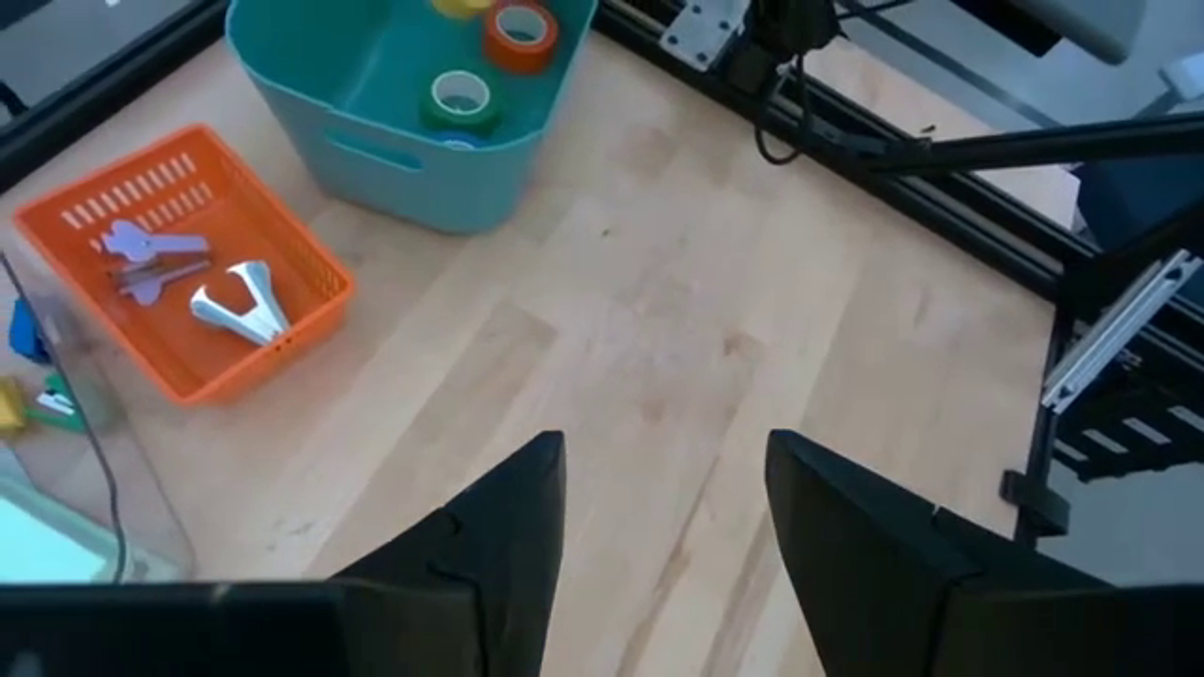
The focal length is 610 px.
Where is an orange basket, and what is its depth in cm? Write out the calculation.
Position in the image: (113, 196)
Endpoints: (101, 170), (287, 364)
Apparent span = sqrt((287 - 101)^2 + (364 - 170)^2) = 269 px
Real span: about 15.3 cm
Depth = focal length * real span / apparent span = 610 * 15.3 / 269 = 34.7 cm
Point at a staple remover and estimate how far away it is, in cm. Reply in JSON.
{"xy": [260, 322], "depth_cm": 37.4}
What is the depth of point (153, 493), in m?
0.343
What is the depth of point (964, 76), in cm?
209.4
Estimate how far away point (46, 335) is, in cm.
34.7
